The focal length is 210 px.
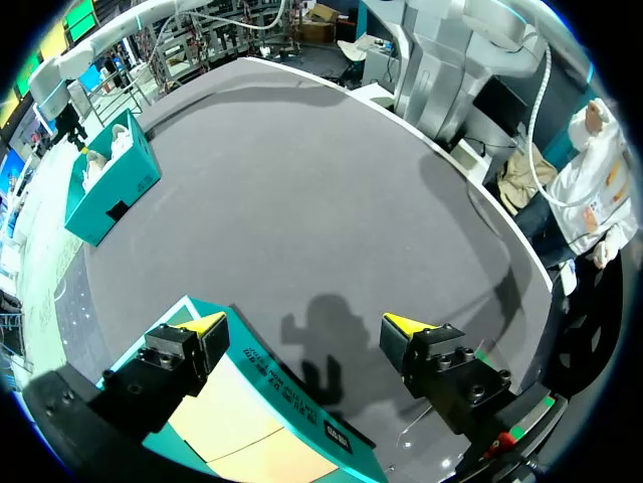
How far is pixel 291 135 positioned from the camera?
1.583 feet

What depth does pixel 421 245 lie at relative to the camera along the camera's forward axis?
37.5 cm

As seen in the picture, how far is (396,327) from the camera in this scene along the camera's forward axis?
9.4 cm

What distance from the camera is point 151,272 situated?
0.348 m

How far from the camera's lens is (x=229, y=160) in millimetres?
453

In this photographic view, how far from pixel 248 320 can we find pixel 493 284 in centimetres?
51.1

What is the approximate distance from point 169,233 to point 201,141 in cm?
28.2

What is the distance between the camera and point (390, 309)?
1.086ft

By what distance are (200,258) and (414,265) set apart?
15.77 inches

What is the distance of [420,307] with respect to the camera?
1.086 feet

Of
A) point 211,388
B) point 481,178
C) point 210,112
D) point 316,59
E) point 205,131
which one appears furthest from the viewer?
point 316,59

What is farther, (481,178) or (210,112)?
(481,178)

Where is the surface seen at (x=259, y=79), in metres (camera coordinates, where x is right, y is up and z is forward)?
(-0.211, 0.618, 0.626)

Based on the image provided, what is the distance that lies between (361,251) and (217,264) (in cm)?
26.1

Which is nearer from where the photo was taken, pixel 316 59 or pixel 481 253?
pixel 481 253

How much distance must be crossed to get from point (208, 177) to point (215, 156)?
6.9 cm

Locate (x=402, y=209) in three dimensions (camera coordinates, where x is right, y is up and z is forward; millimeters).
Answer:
(178, 63, 403)

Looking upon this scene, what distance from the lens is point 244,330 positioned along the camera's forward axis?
302mm

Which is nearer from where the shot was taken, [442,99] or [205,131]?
[205,131]

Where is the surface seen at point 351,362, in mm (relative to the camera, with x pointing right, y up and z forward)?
(59, -196, 299)

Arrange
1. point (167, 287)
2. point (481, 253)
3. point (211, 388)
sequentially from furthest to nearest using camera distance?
1. point (481, 253)
2. point (167, 287)
3. point (211, 388)

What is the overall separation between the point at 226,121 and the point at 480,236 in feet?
2.438

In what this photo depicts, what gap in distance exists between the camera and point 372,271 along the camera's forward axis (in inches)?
14.04
